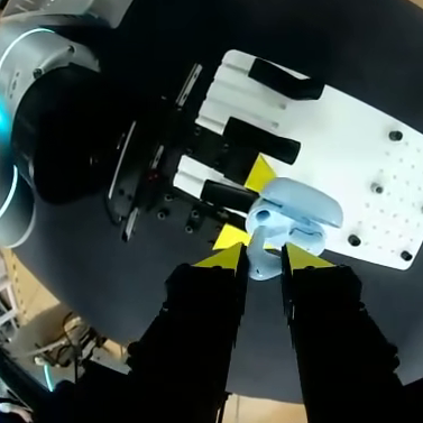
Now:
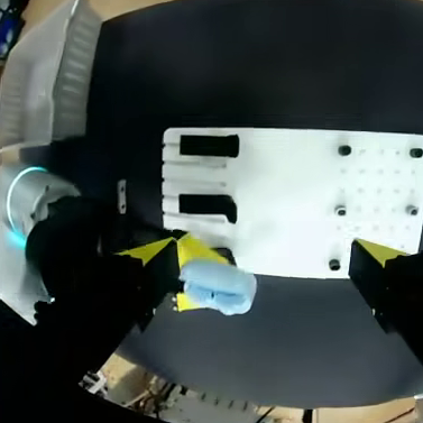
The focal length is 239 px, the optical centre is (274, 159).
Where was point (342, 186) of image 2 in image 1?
[382, 167]
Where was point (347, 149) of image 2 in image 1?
[398, 136]
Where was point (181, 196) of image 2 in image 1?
[230, 119]
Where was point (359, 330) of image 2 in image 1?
hidden
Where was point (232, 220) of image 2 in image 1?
[287, 160]
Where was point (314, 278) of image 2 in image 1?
[327, 250]
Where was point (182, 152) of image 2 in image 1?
[250, 74]
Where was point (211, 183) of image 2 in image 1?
[262, 119]
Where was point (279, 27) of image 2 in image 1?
[369, 13]
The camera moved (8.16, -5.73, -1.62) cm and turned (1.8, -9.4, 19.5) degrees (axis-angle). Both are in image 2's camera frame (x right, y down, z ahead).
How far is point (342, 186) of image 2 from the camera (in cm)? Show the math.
In image 1: (382, 167)
Lens distortion: too large to triangulate
Depth ≈ 23.1 cm
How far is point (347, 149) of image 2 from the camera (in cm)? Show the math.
In image 1: (398, 136)
Lens distortion: too large to triangulate
Depth ≈ 22.1 cm
